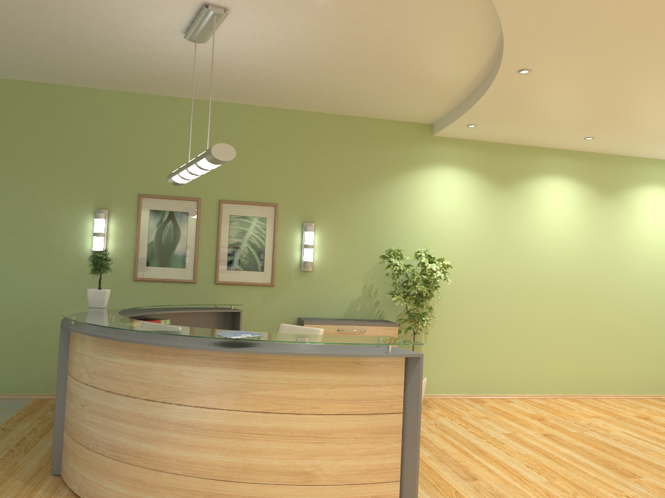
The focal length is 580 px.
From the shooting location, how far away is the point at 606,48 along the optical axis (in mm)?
4436

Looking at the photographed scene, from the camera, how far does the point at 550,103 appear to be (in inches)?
230

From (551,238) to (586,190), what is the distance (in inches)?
34.3

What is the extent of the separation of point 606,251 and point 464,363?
2573mm

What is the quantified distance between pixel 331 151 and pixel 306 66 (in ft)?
5.50

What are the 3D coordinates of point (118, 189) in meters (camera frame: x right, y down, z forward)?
(-2.44, -0.68, 6.56)

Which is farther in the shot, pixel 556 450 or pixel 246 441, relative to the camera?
pixel 556 450

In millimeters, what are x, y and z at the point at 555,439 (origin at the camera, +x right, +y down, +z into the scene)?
(2181, 1864, 5631)

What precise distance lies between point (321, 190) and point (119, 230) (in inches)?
94.4

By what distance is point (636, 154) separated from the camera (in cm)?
792

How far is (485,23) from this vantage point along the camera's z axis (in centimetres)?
443

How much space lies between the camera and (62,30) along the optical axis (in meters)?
4.96

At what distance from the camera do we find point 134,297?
6.56 meters

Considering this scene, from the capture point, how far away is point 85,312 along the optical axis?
4.32m

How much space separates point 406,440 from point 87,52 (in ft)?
15.0

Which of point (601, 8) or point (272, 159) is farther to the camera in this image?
point (272, 159)

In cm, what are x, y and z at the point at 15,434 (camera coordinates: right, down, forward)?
(-274, 161, 499)

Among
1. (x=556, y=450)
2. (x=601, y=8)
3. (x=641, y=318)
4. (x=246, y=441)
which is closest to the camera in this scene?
(x=246, y=441)

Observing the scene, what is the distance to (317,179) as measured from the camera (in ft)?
23.2

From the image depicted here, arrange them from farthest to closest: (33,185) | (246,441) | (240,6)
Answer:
(33,185) → (240,6) → (246,441)

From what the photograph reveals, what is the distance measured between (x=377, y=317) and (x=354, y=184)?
5.51 feet

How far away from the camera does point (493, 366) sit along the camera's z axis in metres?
7.48

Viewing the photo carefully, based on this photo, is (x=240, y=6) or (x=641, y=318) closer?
(x=240, y=6)
